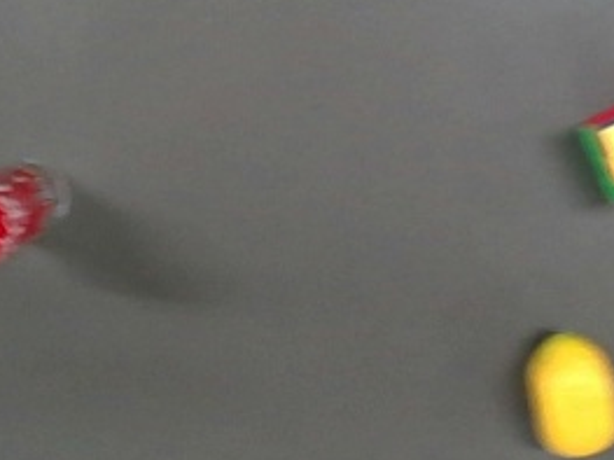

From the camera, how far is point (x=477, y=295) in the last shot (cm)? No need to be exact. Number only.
60
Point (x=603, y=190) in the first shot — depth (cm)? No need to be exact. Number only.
59
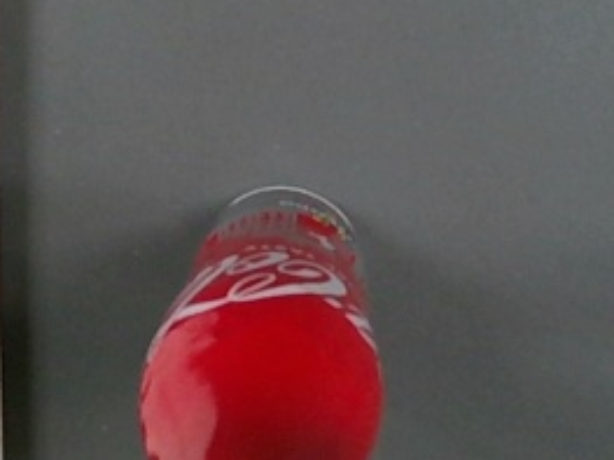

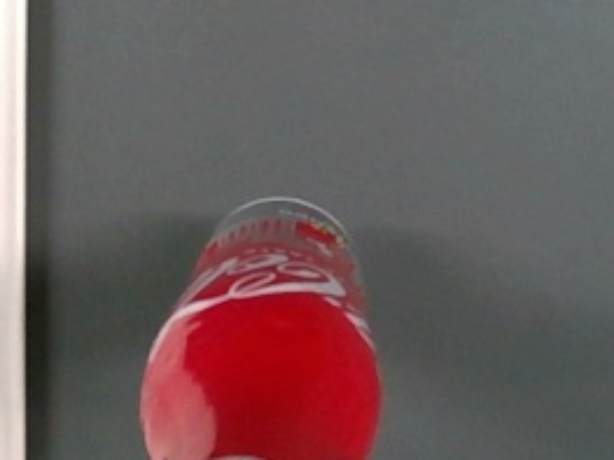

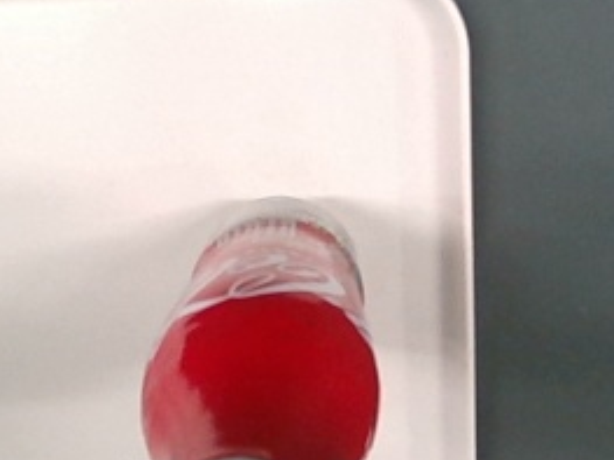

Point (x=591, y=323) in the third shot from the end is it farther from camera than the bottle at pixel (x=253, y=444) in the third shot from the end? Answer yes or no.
Yes.
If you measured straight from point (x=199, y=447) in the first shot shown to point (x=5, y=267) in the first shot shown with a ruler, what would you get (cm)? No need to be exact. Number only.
18
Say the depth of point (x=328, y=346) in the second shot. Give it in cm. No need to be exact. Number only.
18
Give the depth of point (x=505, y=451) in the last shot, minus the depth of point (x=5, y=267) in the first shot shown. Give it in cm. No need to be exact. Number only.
-26
